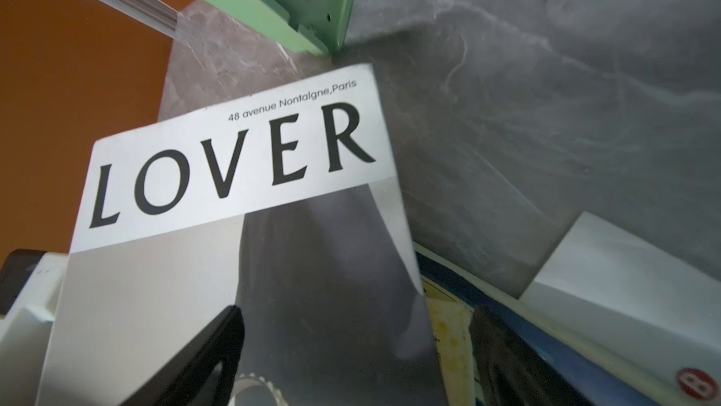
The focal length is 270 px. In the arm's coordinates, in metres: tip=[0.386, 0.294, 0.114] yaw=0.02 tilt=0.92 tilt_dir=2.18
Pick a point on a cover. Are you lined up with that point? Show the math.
Cover: pixel (241, 202)
Going straight down, the gripper lands at: (430, 288)
Gap right in the image: about -0.051 m
Gap up in the image: about 0.041 m
Image right, in the arm's axes = (cos(yaw), sin(yaw)) = (cos(0.02), sin(0.02)) = (1.000, 0.020)
Image up, in the arm's axes = (-sin(yaw), cos(yaw)) = (-0.020, 1.000)
Move = gap right * image right + gap up * image up = -0.051 * (1.000, 0.020) + 0.041 * (-0.020, 1.000) = (-0.052, 0.040) m
Target = tip + move = (0.386, 0.294) + (-0.052, 0.040) = (0.334, 0.334) m
Distance to move = sqrt((-0.052)^2 + 0.040^2) = 0.066 m
Lined up (within 0.02 m)? 0.066 >= 0.02, so no
